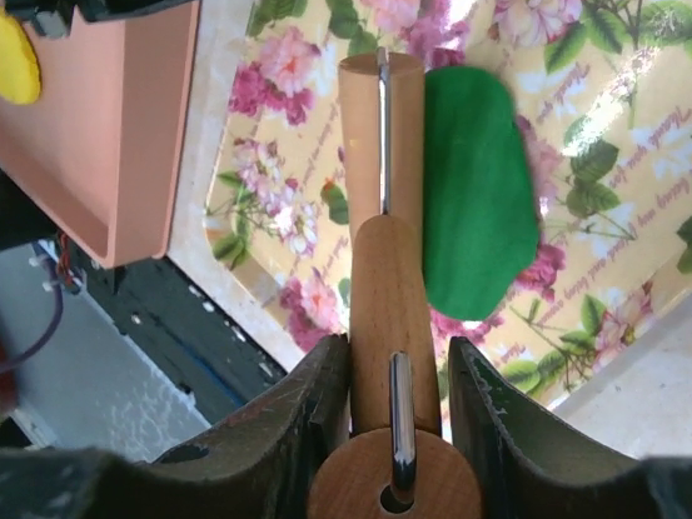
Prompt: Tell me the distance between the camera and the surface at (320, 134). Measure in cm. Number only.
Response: 26.8

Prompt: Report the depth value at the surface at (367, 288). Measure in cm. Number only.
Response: 15.5

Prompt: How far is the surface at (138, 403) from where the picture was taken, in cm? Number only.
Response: 54.0

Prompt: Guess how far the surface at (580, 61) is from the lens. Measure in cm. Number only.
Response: 17.6

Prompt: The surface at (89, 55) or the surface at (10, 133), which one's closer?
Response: surface at (89, 55)

